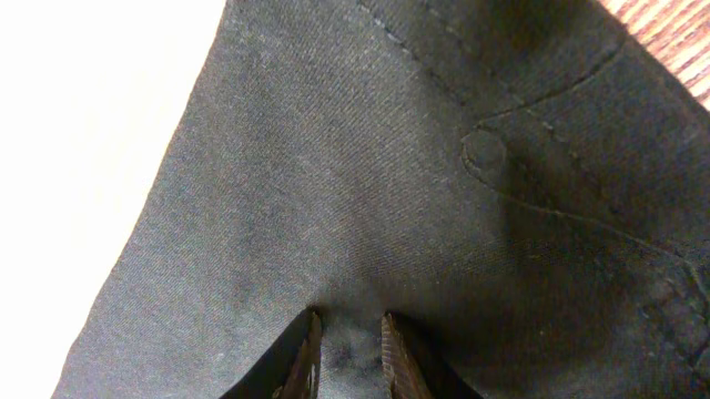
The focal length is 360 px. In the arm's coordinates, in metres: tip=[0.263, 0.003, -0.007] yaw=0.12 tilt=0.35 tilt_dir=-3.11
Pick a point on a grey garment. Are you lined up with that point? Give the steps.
Grey garment: pixel (435, 166)
Going straight down, the gripper lands at: (351, 329)
Gap right in the picture ≈ 0.018 m
Gap up in the picture ≈ 0.047 m
Picture right, in the arm's axes = (cos(yaw), sin(yaw)) = (cos(0.12), sin(0.12)) = (0.993, 0.120)
Picture up, in the arm's axes = (-sin(yaw), cos(yaw)) = (-0.120, 0.993)
Move = gap right × picture right + gap up × picture up = 0.018 × (0.993, 0.120) + 0.047 × (-0.120, 0.993) = (0.012, 0.049) m
New position = tip + move = (0.263, 0.003) + (0.012, 0.049) = (0.275, 0.052) m
Length of the move = √(0.012² + 0.049²) = 0.050 m
Lined up (within 0.02 m)? 0.050 ≥ 0.02, so no
